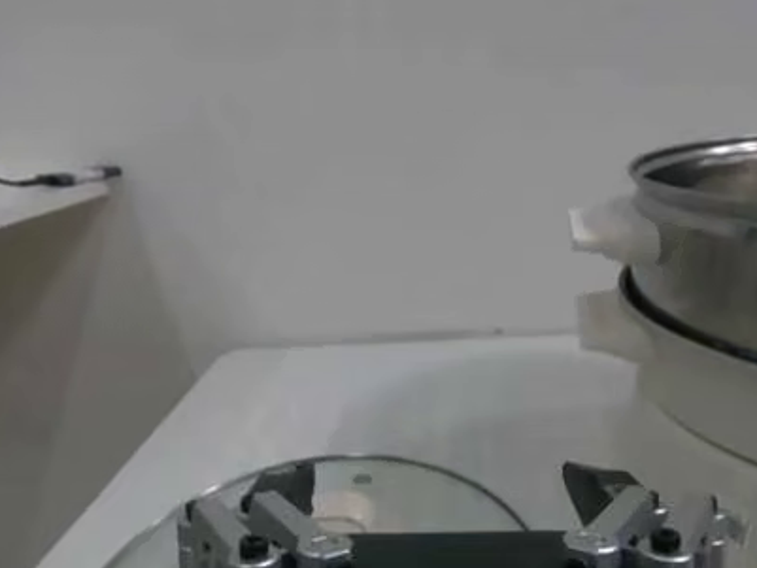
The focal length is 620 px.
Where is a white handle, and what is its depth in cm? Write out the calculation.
Location: (614, 233)
Endpoints: (571, 231), (657, 231)
Span in the image = 657 - 571 = 86 px
Real span: about 4.7 cm
Depth = focal length * real span / span in the image = 620 * 4.7 / 86 = 33.9 cm
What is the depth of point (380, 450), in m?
0.51
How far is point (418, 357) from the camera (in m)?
0.67
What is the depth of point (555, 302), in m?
0.69
